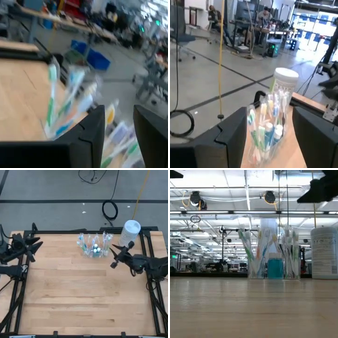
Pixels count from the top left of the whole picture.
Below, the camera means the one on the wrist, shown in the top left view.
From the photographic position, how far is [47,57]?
0.709m

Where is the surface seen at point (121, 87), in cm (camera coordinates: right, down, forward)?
(73.3, 7.7, 286.5)

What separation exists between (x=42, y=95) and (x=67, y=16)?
248.2 cm

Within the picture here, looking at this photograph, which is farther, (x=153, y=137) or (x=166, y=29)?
(x=166, y=29)

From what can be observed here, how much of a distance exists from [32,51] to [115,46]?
15.943 ft

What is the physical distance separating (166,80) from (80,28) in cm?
191.4

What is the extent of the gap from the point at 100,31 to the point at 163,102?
192.1cm

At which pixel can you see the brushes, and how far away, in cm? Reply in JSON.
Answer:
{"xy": [71, 102], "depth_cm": 29.6}

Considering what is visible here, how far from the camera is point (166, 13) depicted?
397.3 cm

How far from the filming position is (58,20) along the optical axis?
214.4cm

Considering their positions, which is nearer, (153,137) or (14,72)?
(153,137)

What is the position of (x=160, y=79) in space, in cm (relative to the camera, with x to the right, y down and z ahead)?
(128.7, -7.5, 239.7)

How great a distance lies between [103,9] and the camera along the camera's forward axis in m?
4.263

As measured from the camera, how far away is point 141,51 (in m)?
4.675

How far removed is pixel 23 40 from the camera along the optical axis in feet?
8.725

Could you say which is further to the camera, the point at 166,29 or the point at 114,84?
the point at 166,29

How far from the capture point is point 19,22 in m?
3.207

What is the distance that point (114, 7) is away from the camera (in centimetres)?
453.8
